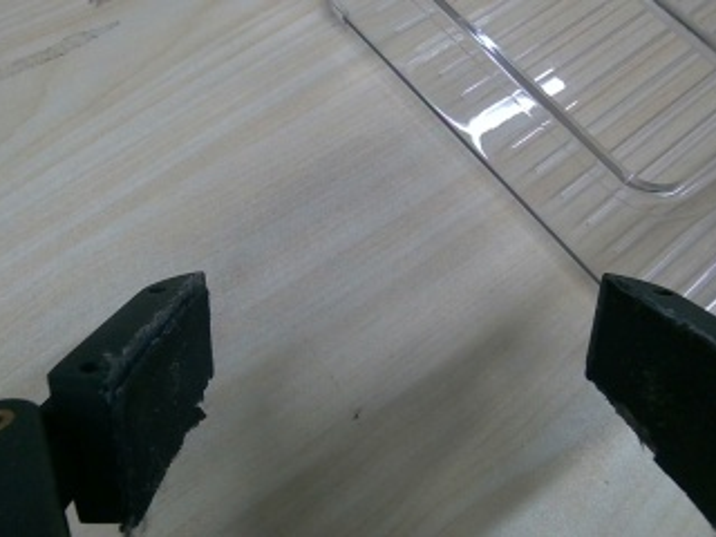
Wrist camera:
Which lies at a shorter distance from the camera: the surface at (21,305) or the surface at (676,124)?

surface at (21,305)

How far off is the surface at (280,99) from whoever took this picture (inches)? Digits only.

5.9

What's the distance from my viewpoint to the surface at (564,285) (inches)? Digits only.

5.3

Which sits in front relative to the camera, the surface at (466,455) or the surface at (627,68)?

surface at (466,455)

How far away from the viewer does the surface at (424,312) sit (inches)? Digits only.

5.1

Estimate the true distance between the surface at (424,312) and the surface at (466,455). Measure in inches. Digits only.

1.5

